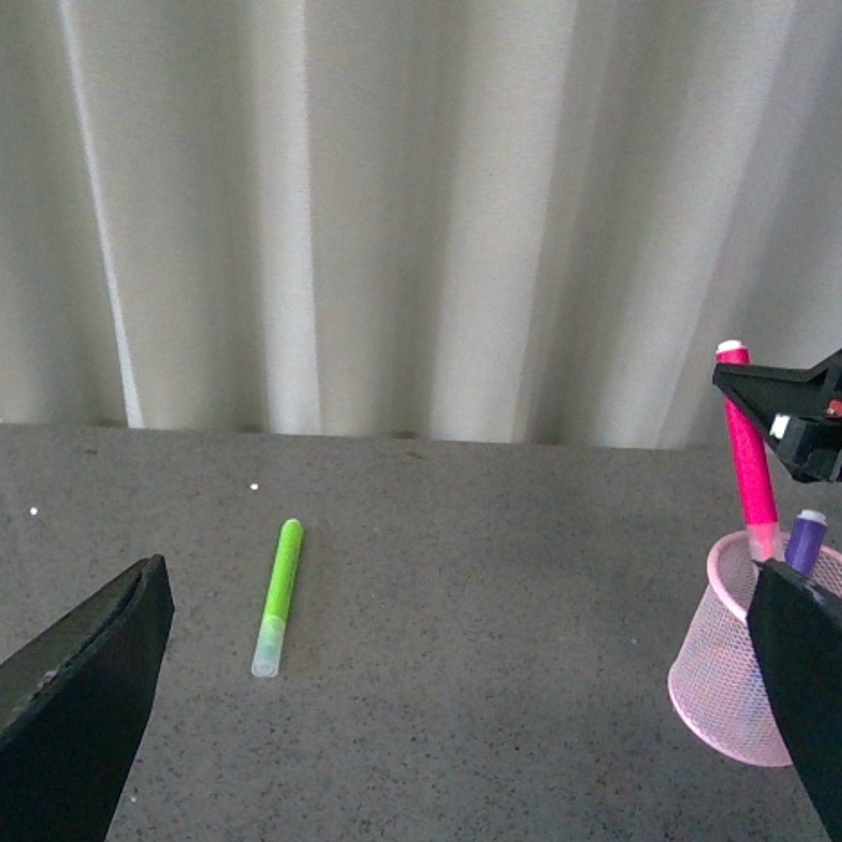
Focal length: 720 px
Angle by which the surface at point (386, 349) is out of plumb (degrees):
3 degrees
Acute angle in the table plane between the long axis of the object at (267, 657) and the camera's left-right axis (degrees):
90 degrees
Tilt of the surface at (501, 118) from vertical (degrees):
5 degrees
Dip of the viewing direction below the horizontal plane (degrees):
30 degrees
